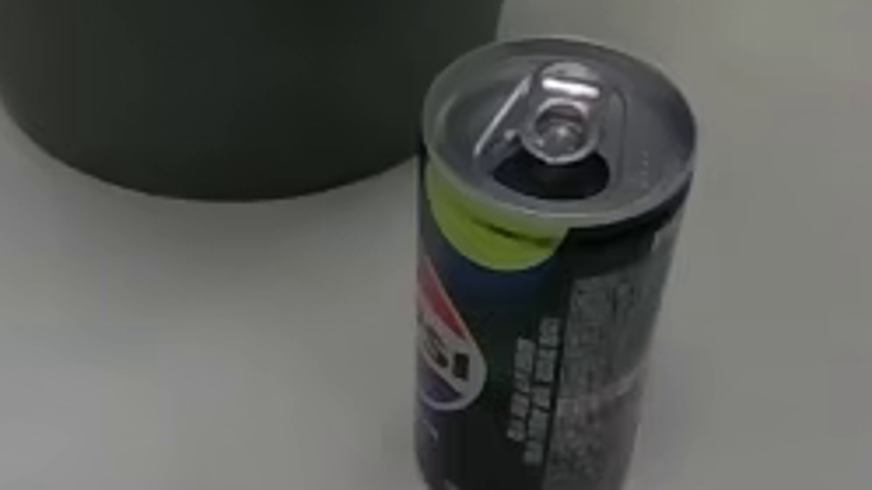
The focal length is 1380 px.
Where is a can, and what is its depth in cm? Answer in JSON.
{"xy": [551, 211], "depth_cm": 24.4}
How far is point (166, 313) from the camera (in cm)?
35.3
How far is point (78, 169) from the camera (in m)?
0.39
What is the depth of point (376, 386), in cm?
34.2
